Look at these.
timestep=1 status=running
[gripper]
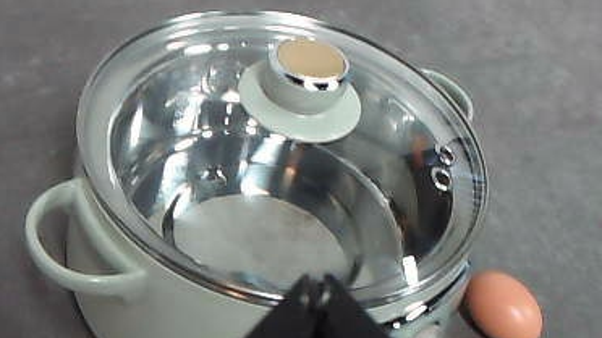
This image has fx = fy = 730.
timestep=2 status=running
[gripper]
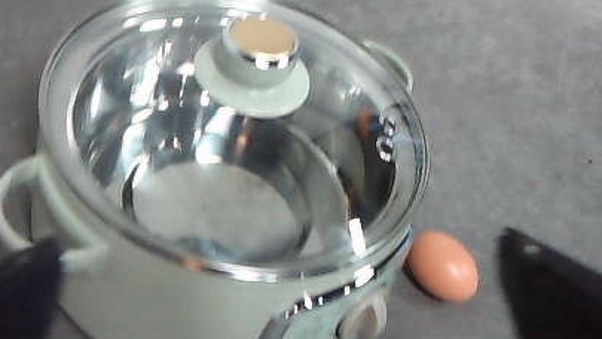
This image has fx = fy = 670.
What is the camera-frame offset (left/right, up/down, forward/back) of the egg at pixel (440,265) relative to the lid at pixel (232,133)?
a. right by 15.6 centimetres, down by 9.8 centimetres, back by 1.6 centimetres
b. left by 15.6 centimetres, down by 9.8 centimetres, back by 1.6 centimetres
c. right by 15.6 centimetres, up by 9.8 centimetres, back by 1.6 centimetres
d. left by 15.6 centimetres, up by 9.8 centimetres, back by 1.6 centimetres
a. right by 15.6 centimetres, down by 9.8 centimetres, back by 1.6 centimetres

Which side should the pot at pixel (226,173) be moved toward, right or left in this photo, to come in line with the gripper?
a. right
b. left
a. right

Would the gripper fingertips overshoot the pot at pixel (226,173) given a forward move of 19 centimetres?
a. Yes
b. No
b. No

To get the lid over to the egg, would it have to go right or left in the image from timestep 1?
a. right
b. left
a. right

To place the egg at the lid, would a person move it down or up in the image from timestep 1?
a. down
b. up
b. up

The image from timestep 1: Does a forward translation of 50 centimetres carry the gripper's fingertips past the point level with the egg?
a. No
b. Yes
b. Yes

